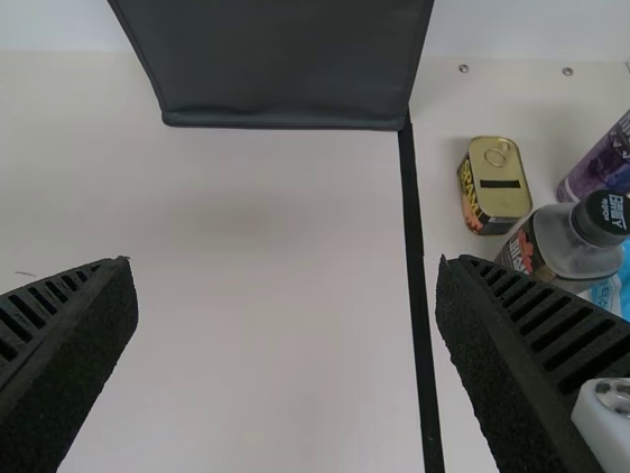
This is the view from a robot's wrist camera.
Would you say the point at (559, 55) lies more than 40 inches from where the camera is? No.
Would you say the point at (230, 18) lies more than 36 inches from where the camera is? No.
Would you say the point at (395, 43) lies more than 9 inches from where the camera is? Yes.
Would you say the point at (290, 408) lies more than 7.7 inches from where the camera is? Yes.
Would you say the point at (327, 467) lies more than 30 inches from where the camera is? No.
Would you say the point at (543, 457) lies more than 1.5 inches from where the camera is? Yes.
